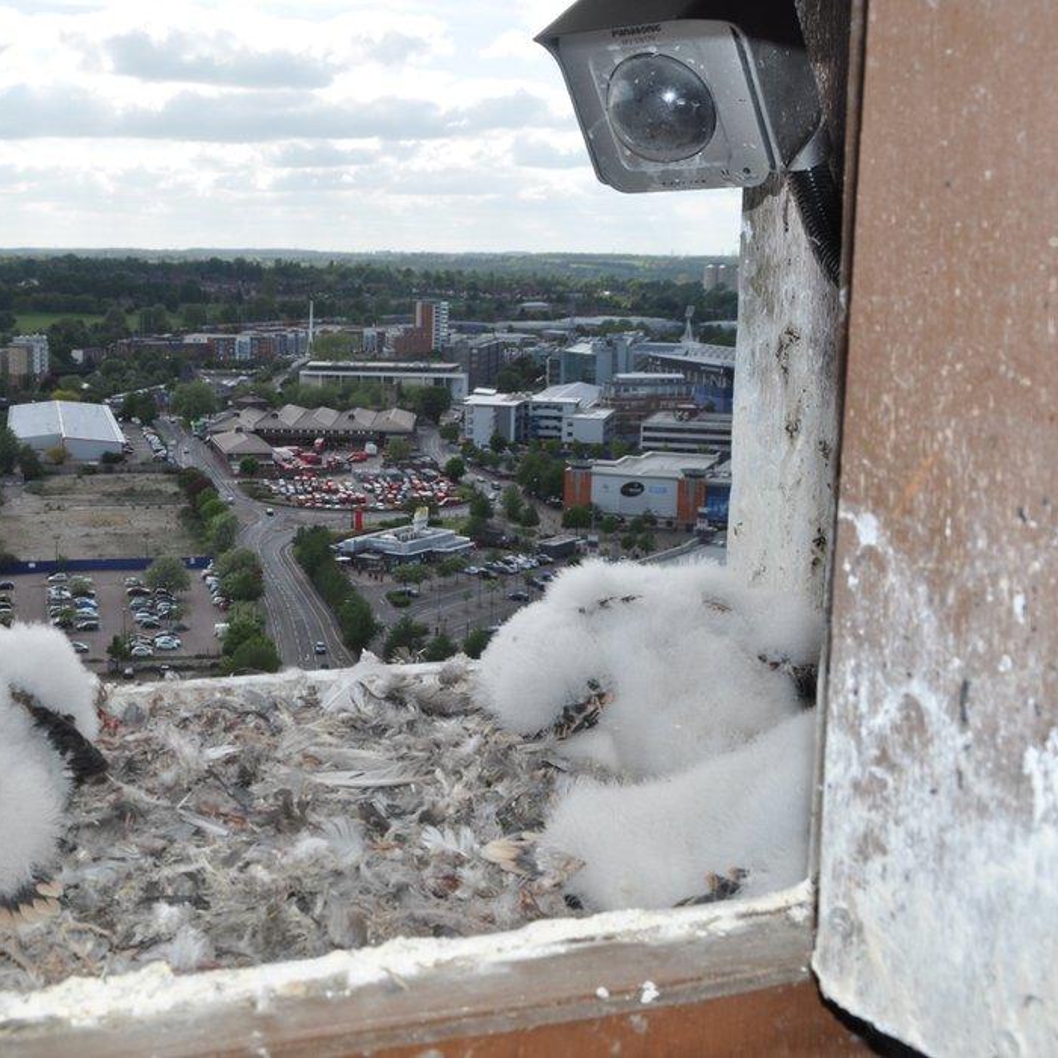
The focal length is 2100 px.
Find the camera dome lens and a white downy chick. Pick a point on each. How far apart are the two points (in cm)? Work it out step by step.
Camera dome lens: at (659, 108), depth ≈ 142.1 cm
White downy chick: at (649, 664), depth ≈ 148.5 cm
Difference across the image ≈ 38.1 cm
Depth difference = 148.5 − 142.1 = 6.4 cm
Distance = √(difference across the image² + depth difference²) = √(38.1² + 6.4²) = 38.6 cm
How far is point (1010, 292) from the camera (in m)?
0.947
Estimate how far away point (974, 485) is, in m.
0.962
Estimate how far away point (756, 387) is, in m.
1.575
